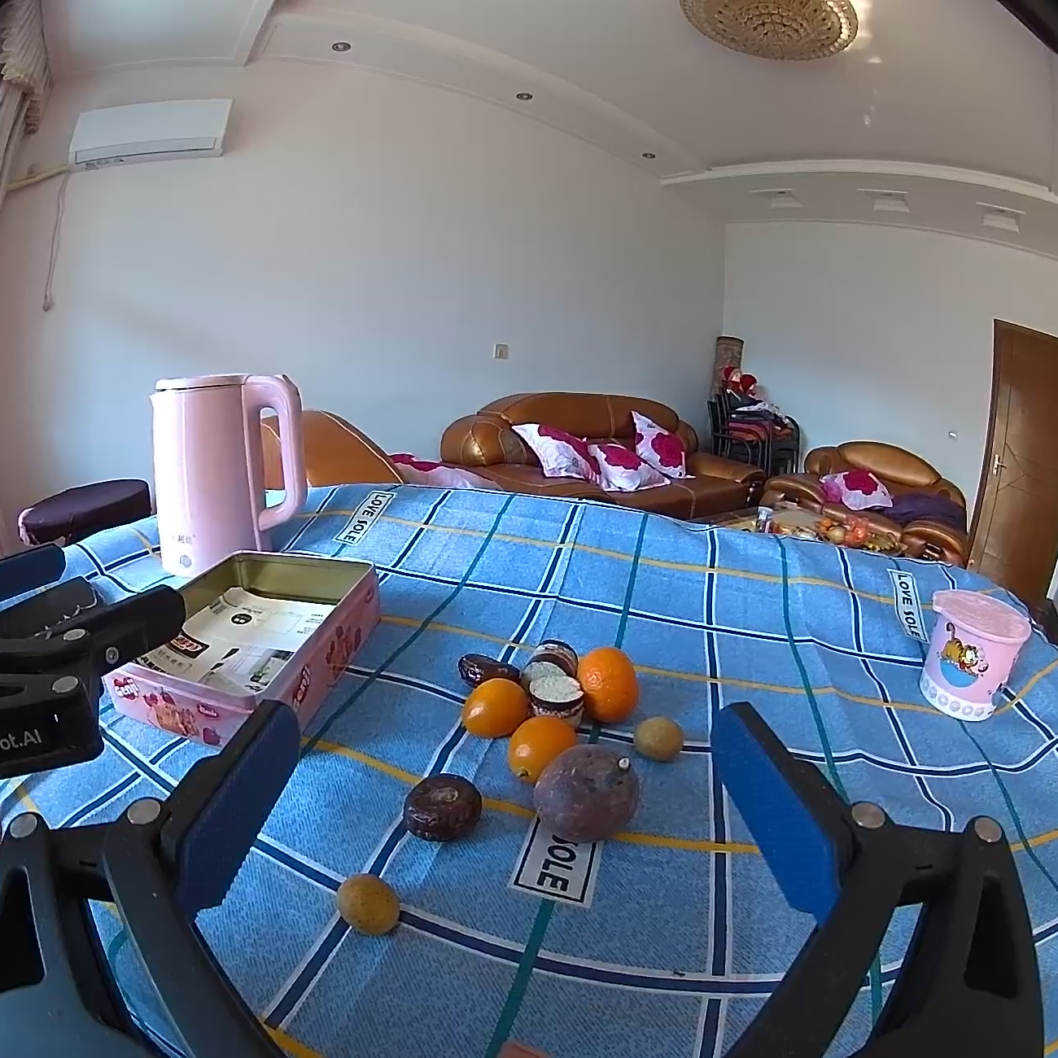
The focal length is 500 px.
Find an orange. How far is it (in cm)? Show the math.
Position in the image: (608, 677)
Edges: (583, 690), (636, 677)
Size in the image = √((636 − 583)² + (690 − 677)²) = 55 px
Physical size ≈ 3.3 cm
Distance from the camera = focal length × physical size / size in the image = 500 × 3.3 / 55 = 30.0 cm
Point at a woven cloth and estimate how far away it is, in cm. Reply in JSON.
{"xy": [684, 938], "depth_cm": 15.5}
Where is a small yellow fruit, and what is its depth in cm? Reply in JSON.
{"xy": [368, 905], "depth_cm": 15.6}
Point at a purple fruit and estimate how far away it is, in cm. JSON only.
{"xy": [585, 795], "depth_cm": 19.8}
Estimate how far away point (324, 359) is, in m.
2.228
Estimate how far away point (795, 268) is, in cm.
327.7
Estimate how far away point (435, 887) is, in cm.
18.1
